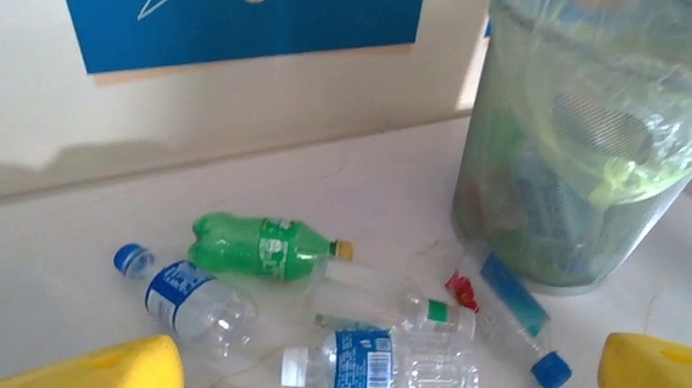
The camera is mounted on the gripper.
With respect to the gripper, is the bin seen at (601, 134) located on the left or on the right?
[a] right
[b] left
a
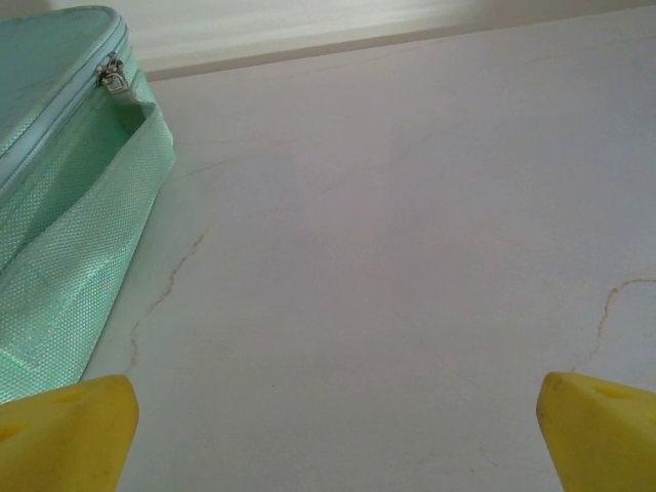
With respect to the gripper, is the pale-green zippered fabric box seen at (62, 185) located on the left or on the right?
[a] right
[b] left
b
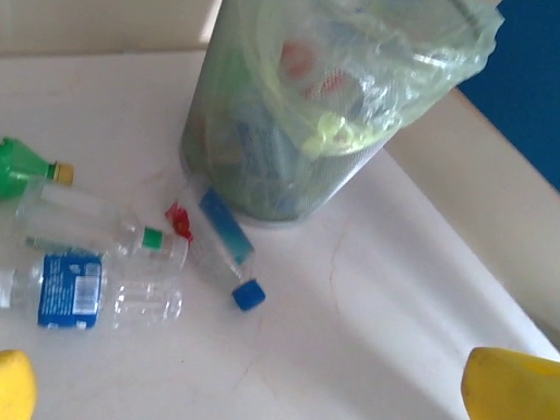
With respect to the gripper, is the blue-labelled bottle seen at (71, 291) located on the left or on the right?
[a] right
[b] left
b
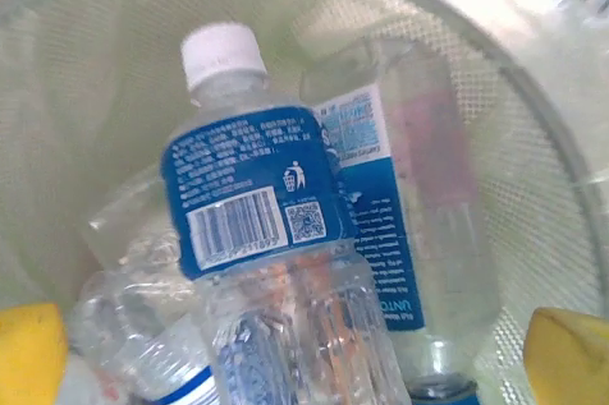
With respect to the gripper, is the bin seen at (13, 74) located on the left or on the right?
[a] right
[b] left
b
